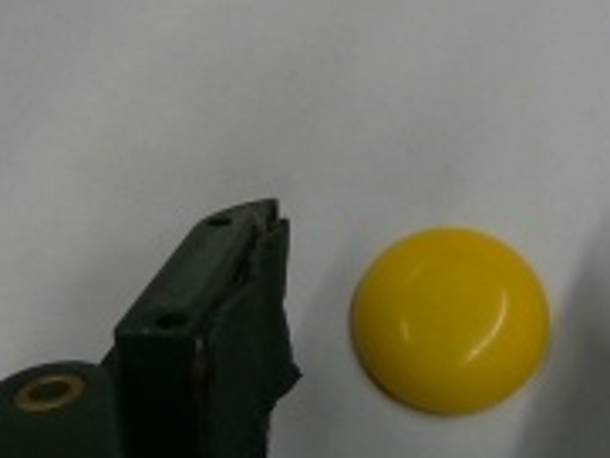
Q1. depth of the small round yellow plastic button at (449, 321)
A1. about 4.2 inches

Q2. depth of pixel (58, 257)
A2. about 4.9 inches

Q3. depth of pixel (294, 348)
A3. about 4.5 inches

